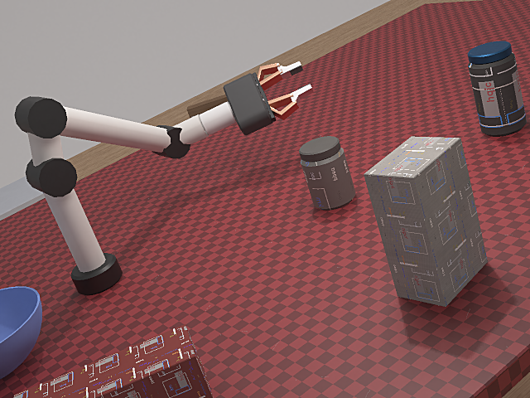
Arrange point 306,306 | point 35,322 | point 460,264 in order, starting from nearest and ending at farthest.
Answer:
point 460,264, point 306,306, point 35,322

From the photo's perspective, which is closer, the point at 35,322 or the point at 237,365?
the point at 237,365

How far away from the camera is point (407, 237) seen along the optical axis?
0.831 m

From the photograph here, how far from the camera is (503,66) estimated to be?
115.8 centimetres

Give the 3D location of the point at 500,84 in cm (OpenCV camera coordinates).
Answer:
(36.8, -17.8, 116.8)

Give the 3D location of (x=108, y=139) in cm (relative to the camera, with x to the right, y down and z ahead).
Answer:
(-25.0, -9.5, 120.0)

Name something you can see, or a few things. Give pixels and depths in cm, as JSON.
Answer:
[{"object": "box", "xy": [427, 218], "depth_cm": 80.5}]

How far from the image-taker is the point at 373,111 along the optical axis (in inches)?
59.42

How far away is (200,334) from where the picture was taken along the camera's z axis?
3.125ft

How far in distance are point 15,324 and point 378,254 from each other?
0.535 metres

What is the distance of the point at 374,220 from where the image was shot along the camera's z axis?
108.4 centimetres

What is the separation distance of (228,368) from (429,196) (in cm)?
30.3

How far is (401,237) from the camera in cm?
83.8

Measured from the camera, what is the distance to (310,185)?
3.779ft

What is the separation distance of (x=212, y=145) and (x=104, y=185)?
0.247 metres

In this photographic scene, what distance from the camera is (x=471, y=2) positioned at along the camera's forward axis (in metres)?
2.067

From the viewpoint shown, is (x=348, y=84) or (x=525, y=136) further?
(x=348, y=84)

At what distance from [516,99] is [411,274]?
1.537 ft
